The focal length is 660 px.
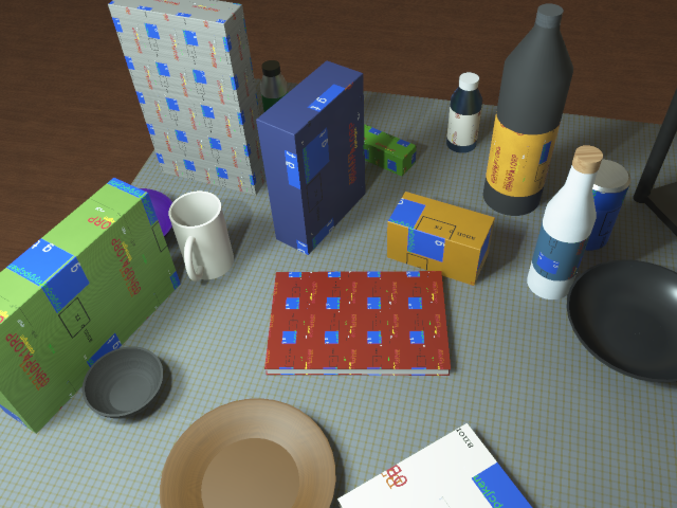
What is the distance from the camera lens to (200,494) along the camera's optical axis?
2.424 ft

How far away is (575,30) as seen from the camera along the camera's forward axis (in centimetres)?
248.6

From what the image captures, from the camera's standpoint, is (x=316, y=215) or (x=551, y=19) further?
(x=316, y=215)

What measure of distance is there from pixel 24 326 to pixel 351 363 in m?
0.379

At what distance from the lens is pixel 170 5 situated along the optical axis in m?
0.875

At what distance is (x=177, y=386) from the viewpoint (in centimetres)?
83.7

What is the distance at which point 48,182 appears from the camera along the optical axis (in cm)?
204.3

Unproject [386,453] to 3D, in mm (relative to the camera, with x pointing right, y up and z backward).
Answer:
(56, -231, -766)

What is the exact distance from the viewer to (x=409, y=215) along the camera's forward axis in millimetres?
912

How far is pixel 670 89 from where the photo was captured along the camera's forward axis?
221.8 centimetres

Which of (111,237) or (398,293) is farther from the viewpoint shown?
(398,293)

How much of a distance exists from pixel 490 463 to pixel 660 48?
2155mm

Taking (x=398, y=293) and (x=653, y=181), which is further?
(x=653, y=181)

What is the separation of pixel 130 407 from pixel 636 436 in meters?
0.603

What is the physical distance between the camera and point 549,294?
2.934ft

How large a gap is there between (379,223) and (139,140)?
1394mm

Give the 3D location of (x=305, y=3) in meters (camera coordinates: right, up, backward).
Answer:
(-0.136, 1.023, -2.706)
